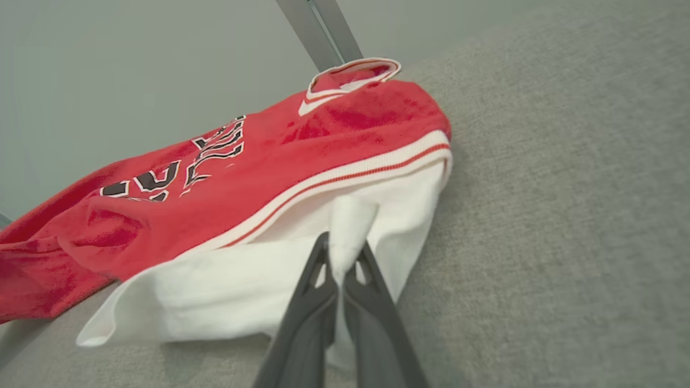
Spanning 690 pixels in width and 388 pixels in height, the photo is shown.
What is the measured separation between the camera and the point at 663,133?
0.12 m

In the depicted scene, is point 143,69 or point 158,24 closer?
point 158,24

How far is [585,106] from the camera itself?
14.1cm

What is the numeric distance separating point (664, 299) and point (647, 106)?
7.6 cm

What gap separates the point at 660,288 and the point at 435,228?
63mm

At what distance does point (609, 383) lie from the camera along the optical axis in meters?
0.08

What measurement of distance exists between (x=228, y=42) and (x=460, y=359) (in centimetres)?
57.6

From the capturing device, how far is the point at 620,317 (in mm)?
87

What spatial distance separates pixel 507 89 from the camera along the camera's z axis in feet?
0.57

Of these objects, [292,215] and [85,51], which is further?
[85,51]

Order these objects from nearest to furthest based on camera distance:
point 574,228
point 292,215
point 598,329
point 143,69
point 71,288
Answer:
1. point 598,329
2. point 574,228
3. point 292,215
4. point 71,288
5. point 143,69

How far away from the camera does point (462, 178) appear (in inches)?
5.67

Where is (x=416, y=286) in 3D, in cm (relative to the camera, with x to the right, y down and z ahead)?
(2.4, 3.1, 11.8)

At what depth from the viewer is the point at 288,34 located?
543 mm

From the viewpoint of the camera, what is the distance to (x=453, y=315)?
0.348ft

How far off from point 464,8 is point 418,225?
0.49 m

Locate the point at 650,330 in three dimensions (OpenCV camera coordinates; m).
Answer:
(0.071, 0.032, 0.082)

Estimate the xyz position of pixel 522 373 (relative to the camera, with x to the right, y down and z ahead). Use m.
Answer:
(0.044, 0.045, 0.087)

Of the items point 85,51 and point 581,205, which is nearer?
point 581,205

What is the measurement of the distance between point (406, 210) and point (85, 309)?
0.23 meters

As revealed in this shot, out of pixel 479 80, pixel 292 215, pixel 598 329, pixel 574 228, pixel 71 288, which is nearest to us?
pixel 598 329

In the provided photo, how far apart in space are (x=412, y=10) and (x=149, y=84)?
0.45 metres

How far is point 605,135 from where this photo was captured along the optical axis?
12.7 centimetres
